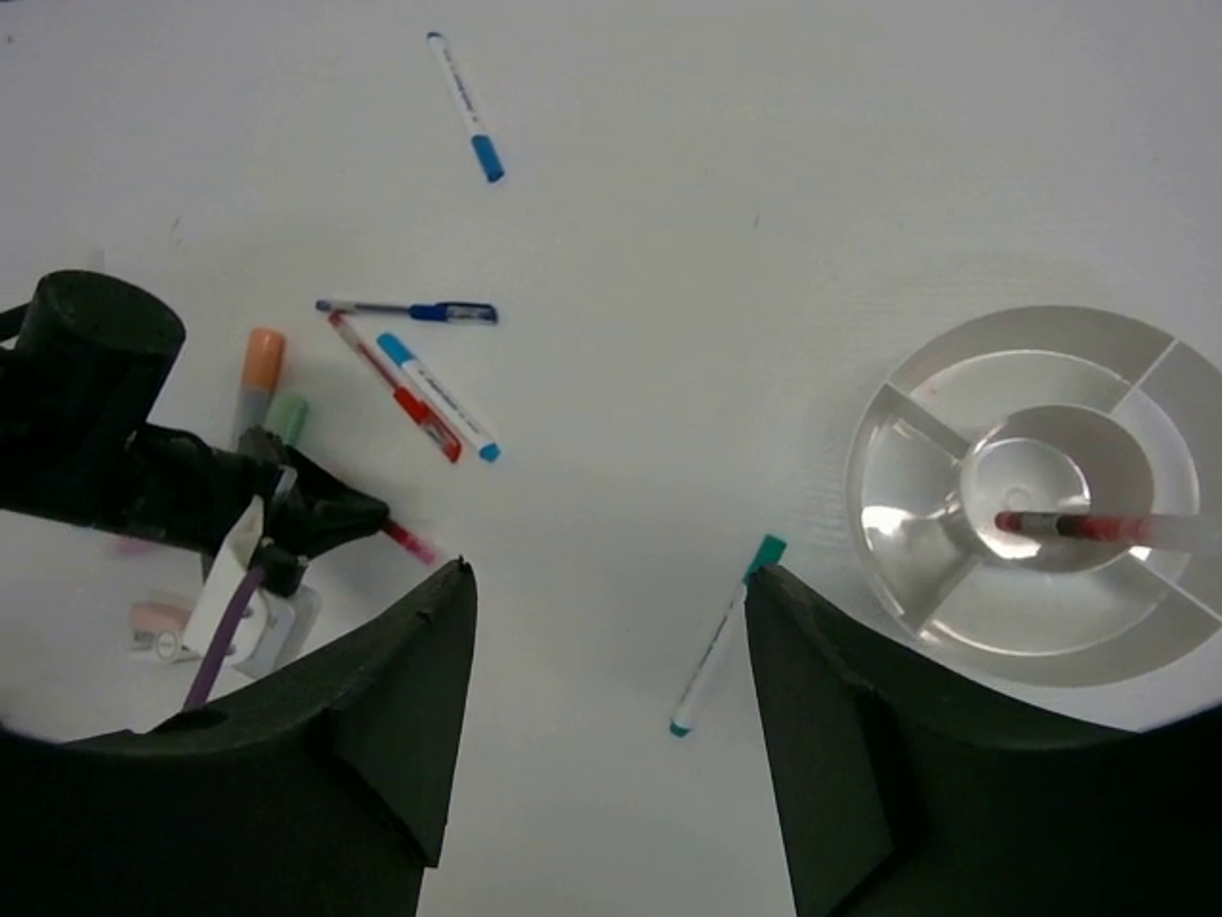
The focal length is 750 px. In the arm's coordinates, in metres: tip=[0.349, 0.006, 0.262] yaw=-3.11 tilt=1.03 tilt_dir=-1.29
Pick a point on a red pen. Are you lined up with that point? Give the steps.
Red pen: pixel (417, 409)
Spot straight below the gripper: (806, 566)
Gap right in the picture ≈ -0.247 m
Gap up in the picture ≈ 0.104 m
Picture right, in the arm's axes = (cos(yaw), sin(yaw)) = (cos(-3.11), sin(-3.11)) = (-1.000, -0.032)
Picture up, in the arm's axes = (-sin(yaw), cos(yaw)) = (0.032, -1.000)
Move = gap right × picture right + gap up × picture up = -0.247 × (-1.000, -0.032) + 0.104 × (0.032, -1.000) = (0.250, -0.096) m
New position = tip + move = (0.349, 0.006) + (0.250, -0.096) = (0.599, -0.090) m
Distance to move = √(0.250² + (-0.096)²) = 0.268 m
Lined up (within 0.02 m)? 0.268 ≥ 0.02, so no
